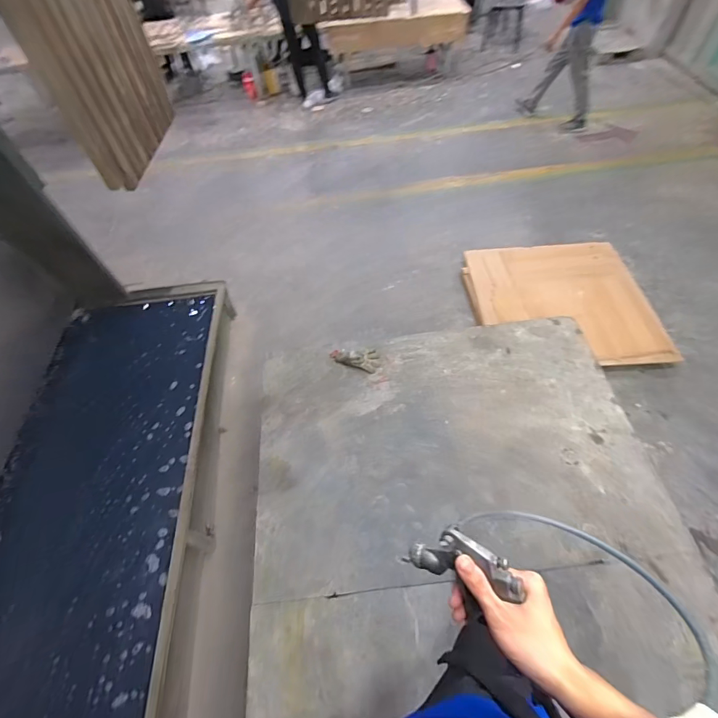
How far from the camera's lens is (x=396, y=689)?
3.697ft

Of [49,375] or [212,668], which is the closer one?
[212,668]

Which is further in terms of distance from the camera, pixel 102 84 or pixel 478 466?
pixel 478 466

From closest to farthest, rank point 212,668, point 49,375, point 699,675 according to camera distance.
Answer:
point 699,675 → point 212,668 → point 49,375

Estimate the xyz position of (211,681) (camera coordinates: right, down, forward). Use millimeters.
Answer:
(-674, 1479, 1727)

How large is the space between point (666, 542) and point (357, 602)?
3.510 ft

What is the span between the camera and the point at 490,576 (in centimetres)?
39.6

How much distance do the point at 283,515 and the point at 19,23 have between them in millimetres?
1543

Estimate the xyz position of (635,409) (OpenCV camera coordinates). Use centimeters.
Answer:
(175.4, 32.3, 239.2)

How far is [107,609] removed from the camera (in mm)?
1530

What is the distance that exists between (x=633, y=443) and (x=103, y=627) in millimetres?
2229

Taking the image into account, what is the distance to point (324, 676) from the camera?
3.760 feet

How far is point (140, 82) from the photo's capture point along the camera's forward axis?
1.33 m

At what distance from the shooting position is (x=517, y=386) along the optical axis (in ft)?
5.57

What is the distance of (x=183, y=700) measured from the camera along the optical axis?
1.63 m

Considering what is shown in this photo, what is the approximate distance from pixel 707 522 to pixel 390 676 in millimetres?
1917

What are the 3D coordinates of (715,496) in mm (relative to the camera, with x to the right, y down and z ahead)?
(1919, 743, 2032)

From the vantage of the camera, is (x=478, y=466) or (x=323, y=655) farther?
(x=478, y=466)

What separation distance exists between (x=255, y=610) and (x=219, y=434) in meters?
1.27

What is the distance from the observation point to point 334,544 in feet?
4.35

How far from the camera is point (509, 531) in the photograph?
4.207 ft

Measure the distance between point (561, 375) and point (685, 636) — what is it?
920 millimetres

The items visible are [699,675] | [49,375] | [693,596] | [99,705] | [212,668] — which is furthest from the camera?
[49,375]
